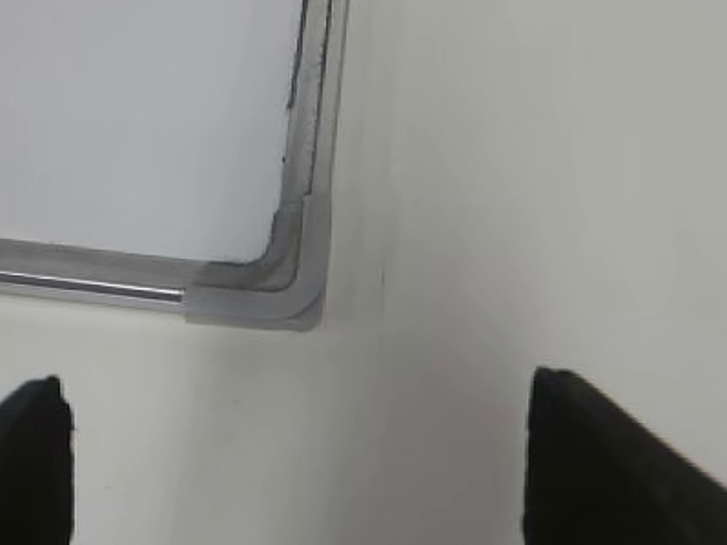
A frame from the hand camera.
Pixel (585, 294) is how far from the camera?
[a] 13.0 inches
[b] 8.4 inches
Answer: [a] 13.0 inches
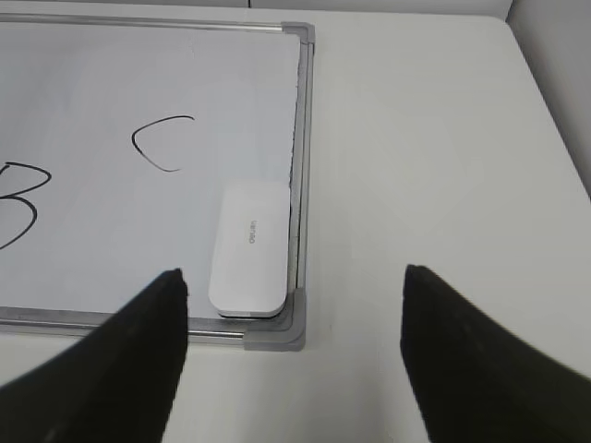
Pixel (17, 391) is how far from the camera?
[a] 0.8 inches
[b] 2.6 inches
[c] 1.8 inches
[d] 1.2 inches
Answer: [b] 2.6 inches
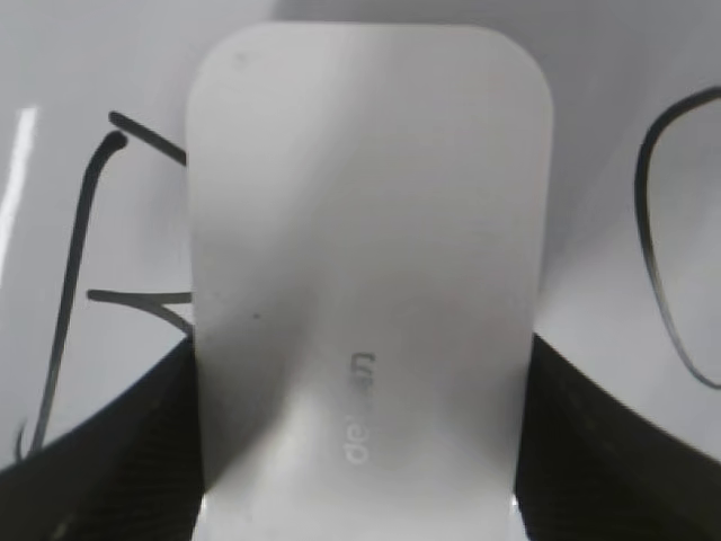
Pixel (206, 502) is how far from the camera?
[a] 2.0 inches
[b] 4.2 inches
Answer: [b] 4.2 inches
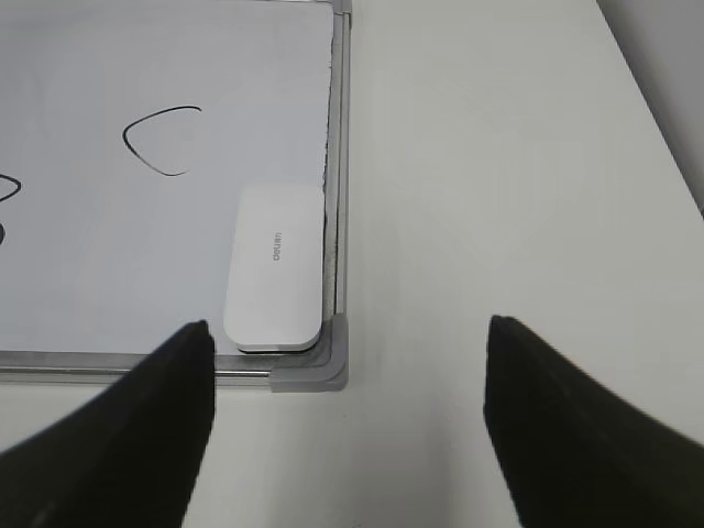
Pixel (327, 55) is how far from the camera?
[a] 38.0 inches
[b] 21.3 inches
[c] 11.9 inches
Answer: [b] 21.3 inches
